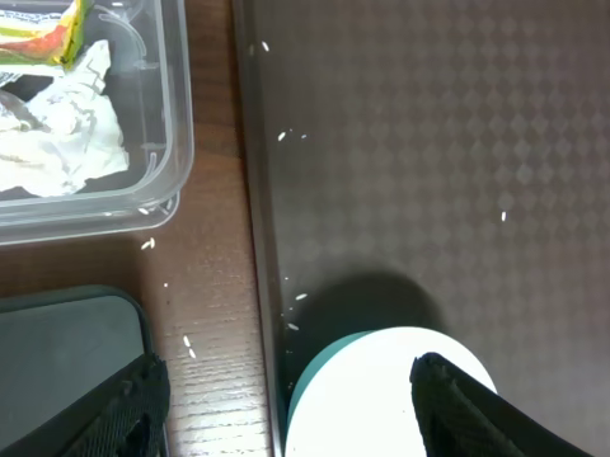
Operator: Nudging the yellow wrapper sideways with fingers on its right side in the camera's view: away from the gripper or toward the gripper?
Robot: away from the gripper
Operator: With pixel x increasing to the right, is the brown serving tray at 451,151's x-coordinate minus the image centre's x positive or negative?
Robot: positive
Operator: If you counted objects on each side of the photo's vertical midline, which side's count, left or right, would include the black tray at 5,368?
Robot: left
